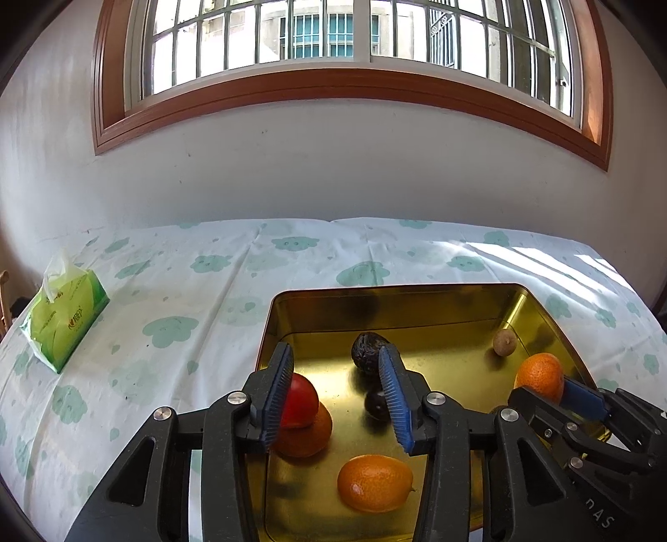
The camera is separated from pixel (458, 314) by 21.8 cm.
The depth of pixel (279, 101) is 41.0 cm.
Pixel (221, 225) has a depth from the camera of 41.6 cm.
